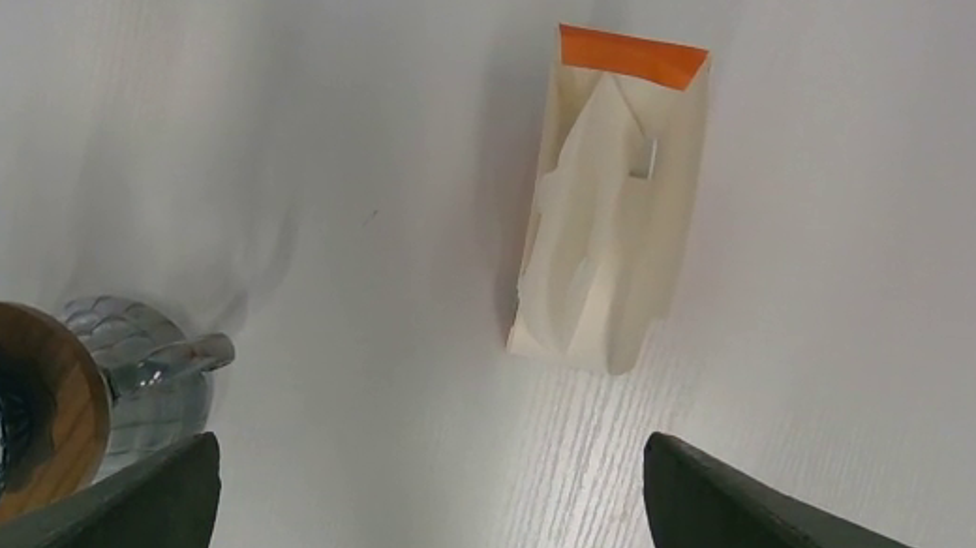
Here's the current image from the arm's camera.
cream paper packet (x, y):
[609, 211]
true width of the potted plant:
No potted plant in view.
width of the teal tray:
Not in frame.
